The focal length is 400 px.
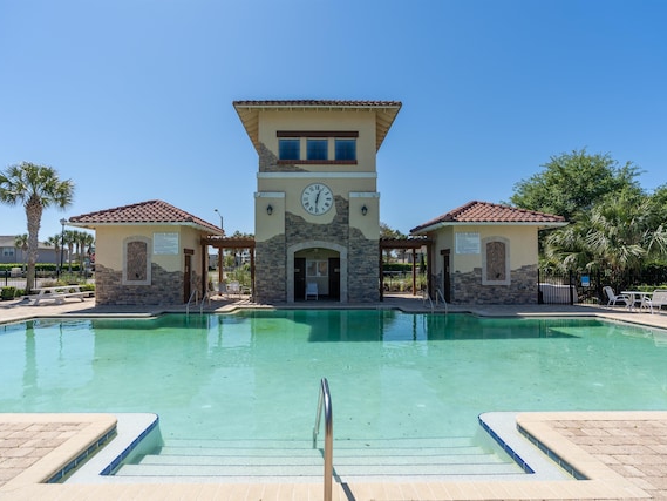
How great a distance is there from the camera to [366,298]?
1814 cm

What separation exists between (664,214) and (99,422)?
22272mm

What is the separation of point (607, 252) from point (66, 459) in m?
19.7

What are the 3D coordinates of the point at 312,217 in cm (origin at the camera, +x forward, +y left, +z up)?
(1803, 97, 149)

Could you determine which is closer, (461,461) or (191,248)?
(461,461)

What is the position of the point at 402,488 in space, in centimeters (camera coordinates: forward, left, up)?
(321, -55, -190)

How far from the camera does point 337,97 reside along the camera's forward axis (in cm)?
1808

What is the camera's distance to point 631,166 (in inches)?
1136

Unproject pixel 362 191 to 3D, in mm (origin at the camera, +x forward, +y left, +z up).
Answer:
(18038, -1305, 2650)

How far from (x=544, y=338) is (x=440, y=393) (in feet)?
20.6

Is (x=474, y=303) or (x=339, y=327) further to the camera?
(x=474, y=303)

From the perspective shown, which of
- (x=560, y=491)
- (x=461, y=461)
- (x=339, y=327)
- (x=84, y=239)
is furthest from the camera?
(x=84, y=239)

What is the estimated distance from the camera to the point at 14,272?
144 ft

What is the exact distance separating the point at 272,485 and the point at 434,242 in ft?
60.0

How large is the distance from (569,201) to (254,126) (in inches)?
895

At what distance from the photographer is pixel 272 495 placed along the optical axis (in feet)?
10.2

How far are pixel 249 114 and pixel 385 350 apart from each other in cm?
1284

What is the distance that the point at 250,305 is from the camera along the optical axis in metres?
17.1

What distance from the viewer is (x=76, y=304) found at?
18433 millimetres

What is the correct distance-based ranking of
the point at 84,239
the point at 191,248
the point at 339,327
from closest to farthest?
the point at 339,327
the point at 191,248
the point at 84,239

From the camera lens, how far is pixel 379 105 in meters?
17.3

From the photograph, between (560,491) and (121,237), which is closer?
(560,491)

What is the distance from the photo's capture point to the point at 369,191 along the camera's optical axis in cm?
1808
